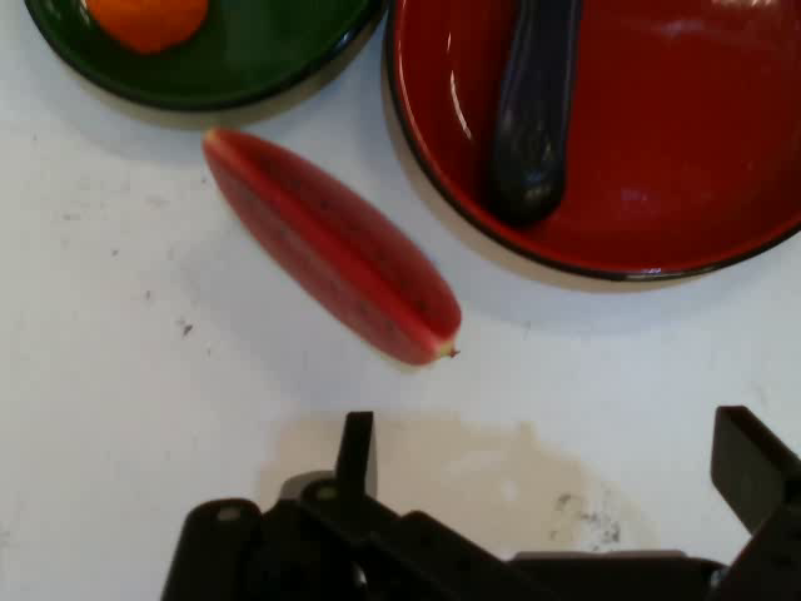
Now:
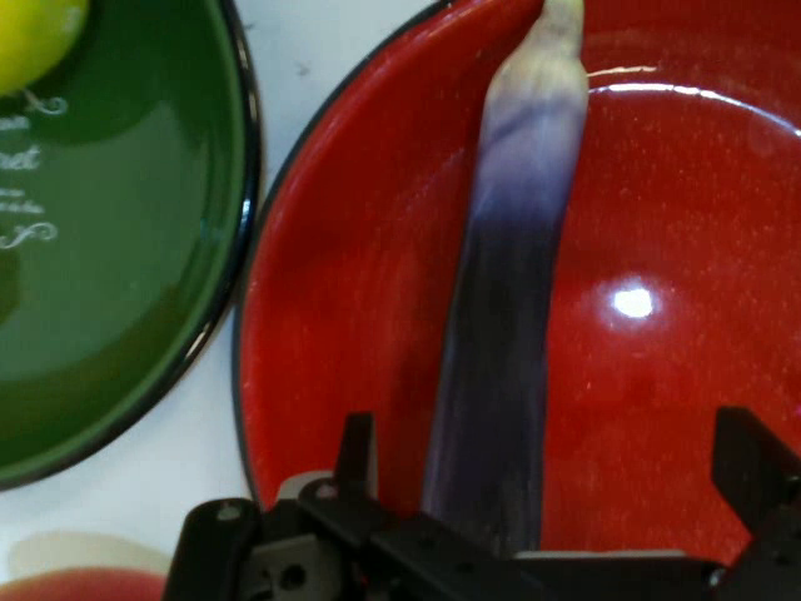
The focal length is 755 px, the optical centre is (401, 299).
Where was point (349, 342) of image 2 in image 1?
[452, 44]
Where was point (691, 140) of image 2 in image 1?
out of view
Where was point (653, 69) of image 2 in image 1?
out of view
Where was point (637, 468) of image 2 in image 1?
[630, 122]
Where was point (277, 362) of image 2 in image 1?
[412, 34]
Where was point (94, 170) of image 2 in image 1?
out of view
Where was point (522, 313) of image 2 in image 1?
out of view
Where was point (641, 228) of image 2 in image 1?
out of view
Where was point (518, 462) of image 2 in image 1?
[558, 75]
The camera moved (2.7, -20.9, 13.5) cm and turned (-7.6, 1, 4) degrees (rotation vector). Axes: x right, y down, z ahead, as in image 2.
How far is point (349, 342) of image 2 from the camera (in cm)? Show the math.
In image 1: (452, 44)
Lens distortion: small
Corrected for the turn = (452, 44) rotated by (7.6, -1, -4) degrees = (419, -76)
Shift in y = -76 - 342 = -418 px
Pixels from centre = -76 - 299 = -375 px
Depth = (focal length * move down - pixels from centre * move ahead) / shift = (755 * (-20.9) - (-375) * 13.5) / (-418) = (-15779.5 - (-5062.5)) / (-418) = -10717 / (-418) = 25.6 cm
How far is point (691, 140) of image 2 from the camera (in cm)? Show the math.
In image 1: out of view, so can't triangulate
Depth ≈ 24.6 cm
